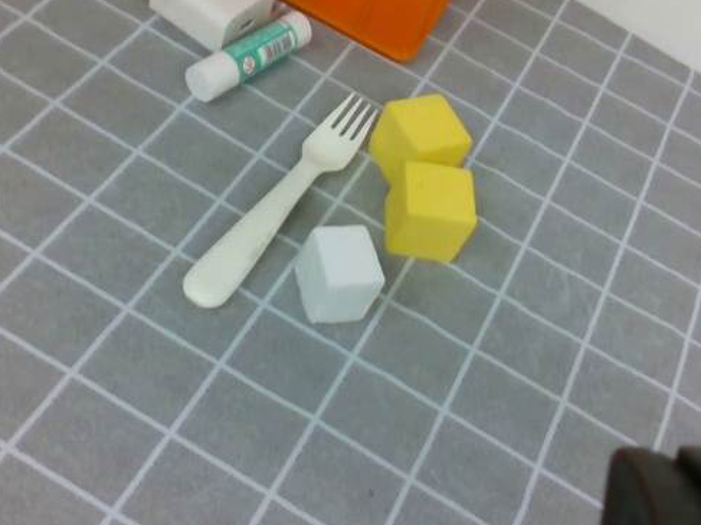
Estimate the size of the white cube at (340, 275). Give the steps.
Actual size ≈ 4.4 cm
Edge pixels: (330, 228), (350, 321)
Apparent size = sqrt((350 - 330)^2 + (321 - 228)^2) = 95 px
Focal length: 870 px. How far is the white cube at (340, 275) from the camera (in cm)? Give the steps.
Depth = focal length * actual size / apparent size = 870 * 4.4 / 95 = 40.3 cm
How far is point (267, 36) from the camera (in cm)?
47.9
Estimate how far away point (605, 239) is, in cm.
48.2
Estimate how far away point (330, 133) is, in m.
0.46
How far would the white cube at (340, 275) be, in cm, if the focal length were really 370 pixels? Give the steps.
Depth = focal length * actual size / apparent size = 370 * 4.4 / 95 = 17.1 cm
